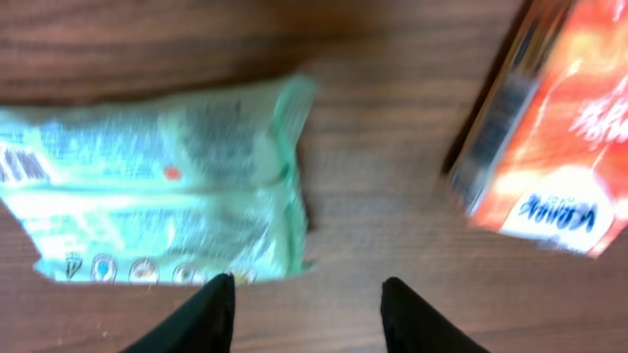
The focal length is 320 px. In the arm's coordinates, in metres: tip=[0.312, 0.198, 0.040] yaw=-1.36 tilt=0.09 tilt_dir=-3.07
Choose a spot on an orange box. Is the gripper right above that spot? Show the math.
Orange box: at (554, 137)
Where the gripper would land: (313, 202)
Offset right in the picture ≈ 0.071 m
Offset up in the picture ≈ 0.042 m
Picture right, in the arm's axes = (cos(yaw), sin(yaw)) = (cos(-1.36), sin(-1.36)) = (0.209, -0.978)
Picture up, in the arm's axes = (-sin(yaw), cos(yaw)) = (0.978, 0.209)
Move = offset right × picture right + offset up × picture up = 0.071 × (0.209, -0.978) + 0.042 × (0.978, 0.209) = (0.056, -0.061) m
New position = tip + move = (0.312, 0.198) + (0.056, -0.061) = (0.368, 0.137) m
Length of the move = √(0.056² + (-0.061)²) = 0.083 m
Lined up (within 0.02 m)? 0.083 ≥ 0.02, so no
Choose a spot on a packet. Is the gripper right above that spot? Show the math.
Packet: at (168, 181)
Where the gripper would land: (313, 202)
Offset right in the picture ≈ -0.053 m
Offset up in the picture ≈ 0.017 m
Picture right, in the arm's axes = (cos(yaw), sin(yaw)) = (cos(-1.36), sin(-1.36)) = (0.209, -0.978)
Picture up, in the arm's axes = (-sin(yaw), cos(yaw)) = (0.978, 0.209)
Move = offset right × picture right + offset up × picture up = -0.053 × (0.209, -0.978) + 0.017 × (0.978, 0.209) = (0.006, 0.055) m
New position = tip + move = (0.312, 0.198) + (0.006, 0.055) = (0.318, 0.253) m
Length of the move = √(0.006² + 0.055²) = 0.055 m
Lined up (within 0.02 m)? 0.055 ≥ 0.02, so no
